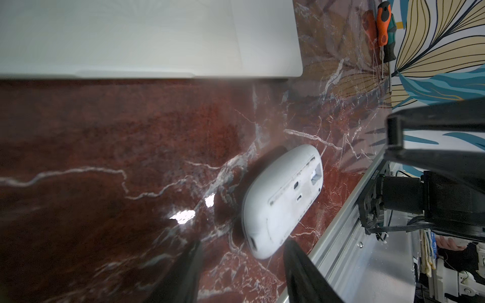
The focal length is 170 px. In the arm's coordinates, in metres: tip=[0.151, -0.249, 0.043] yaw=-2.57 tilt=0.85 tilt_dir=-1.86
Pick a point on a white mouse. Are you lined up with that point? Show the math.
White mouse: at (282, 194)
Where the gripper would land if lowered straight down: (212, 228)
Error right in the image ≈ 0.042 m
Error up in the image ≈ 0.021 m
Image right, in the arm's axes = (cos(yaw), sin(yaw)) = (cos(-2.57), sin(-2.57)) = (-0.841, -0.541)
Image up, in the arm's axes = (-sin(yaw), cos(yaw)) = (0.541, -0.841)
Move = error right × image right + error up × image up = 0.042 × (-0.841, -0.541) + 0.021 × (0.541, -0.841) = (-0.024, -0.040) m
Goal = tip + move = (0.151, -0.249) + (-0.024, -0.040) = (0.127, -0.289) m
Distance to move = √((-0.024)² + (-0.040)²) = 0.047 m
Lined up (within 0.02 m)? 0.047 ≥ 0.02, so no
